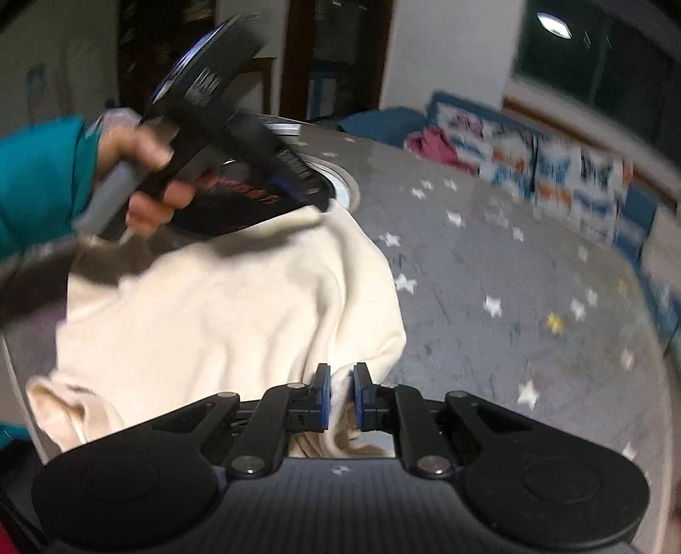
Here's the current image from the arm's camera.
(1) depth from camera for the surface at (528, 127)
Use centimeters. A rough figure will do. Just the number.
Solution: 139
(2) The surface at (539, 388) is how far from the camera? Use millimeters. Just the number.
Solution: 213
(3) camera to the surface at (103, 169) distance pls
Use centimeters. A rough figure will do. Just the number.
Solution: 17
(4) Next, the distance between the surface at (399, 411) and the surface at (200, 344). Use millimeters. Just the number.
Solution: 149
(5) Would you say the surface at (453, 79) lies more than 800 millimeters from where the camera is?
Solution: Yes.
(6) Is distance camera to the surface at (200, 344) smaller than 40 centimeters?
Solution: Yes.
